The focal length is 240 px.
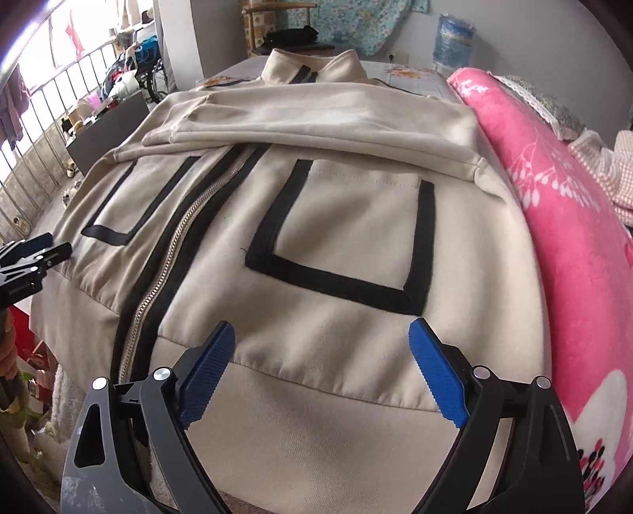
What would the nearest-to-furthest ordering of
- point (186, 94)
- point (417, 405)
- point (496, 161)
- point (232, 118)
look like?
point (417, 405)
point (496, 161)
point (232, 118)
point (186, 94)

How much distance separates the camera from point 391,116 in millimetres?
233

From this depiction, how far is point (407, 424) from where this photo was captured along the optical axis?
0.333 ft

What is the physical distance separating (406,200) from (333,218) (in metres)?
0.063

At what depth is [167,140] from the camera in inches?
9.17

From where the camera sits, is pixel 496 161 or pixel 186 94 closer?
pixel 496 161

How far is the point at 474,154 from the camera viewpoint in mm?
177

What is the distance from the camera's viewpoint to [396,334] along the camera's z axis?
5.06 inches

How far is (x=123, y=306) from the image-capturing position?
131 millimetres

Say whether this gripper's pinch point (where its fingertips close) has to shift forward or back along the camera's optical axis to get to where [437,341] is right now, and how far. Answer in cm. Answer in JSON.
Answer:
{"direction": "back", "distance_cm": 3.9}

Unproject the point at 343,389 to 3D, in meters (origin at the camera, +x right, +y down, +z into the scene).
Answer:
(0.011, 0.067, 0.113)

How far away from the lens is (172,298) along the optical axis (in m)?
0.137

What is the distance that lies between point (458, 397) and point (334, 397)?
68 millimetres

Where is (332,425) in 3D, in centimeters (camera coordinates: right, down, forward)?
(0.5, 8.5, 10.3)

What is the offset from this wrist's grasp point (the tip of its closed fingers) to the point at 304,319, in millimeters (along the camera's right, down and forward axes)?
(-11, -3, 4)

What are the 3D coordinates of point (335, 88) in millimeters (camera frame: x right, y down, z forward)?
(17, -231, 268)

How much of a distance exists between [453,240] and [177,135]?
1.002 feet

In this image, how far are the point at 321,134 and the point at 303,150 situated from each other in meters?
0.024

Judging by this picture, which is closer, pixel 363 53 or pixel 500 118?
pixel 500 118

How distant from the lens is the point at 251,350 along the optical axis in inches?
4.86

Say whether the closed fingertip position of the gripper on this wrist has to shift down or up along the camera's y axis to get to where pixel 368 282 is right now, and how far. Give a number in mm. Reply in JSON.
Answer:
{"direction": "up", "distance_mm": 23}

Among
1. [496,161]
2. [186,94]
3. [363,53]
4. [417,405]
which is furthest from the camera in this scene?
[363,53]

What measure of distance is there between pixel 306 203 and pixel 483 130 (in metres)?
0.364

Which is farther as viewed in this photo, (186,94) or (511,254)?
(186,94)

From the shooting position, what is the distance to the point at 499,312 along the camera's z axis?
0.407 feet

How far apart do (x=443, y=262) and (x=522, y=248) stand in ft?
0.218

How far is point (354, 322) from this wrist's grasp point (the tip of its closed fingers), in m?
0.017
